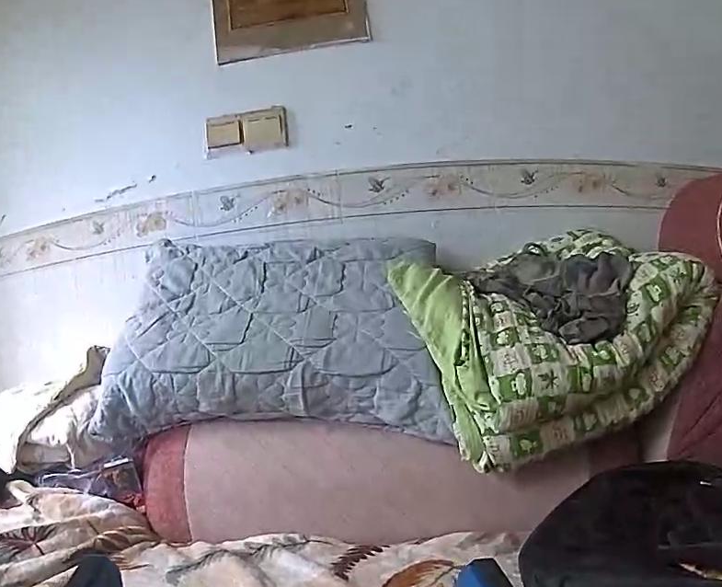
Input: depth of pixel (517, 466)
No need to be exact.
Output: 0.72 m.
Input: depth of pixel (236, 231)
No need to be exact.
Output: 1.12 m.
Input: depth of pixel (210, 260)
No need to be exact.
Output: 1.01 m.
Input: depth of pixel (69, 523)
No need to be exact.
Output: 0.74 m.
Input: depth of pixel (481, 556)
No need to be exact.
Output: 0.68 m.
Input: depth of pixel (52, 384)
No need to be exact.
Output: 0.93 m.
